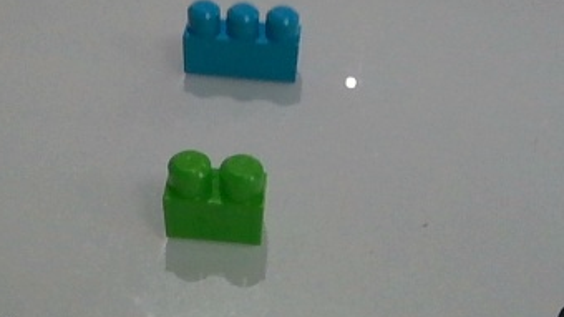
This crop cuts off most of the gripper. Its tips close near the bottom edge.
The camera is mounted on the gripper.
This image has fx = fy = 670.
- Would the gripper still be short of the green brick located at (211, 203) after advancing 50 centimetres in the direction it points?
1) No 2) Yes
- 1
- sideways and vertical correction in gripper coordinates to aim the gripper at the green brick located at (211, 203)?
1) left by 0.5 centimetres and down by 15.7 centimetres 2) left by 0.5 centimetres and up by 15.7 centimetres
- 1
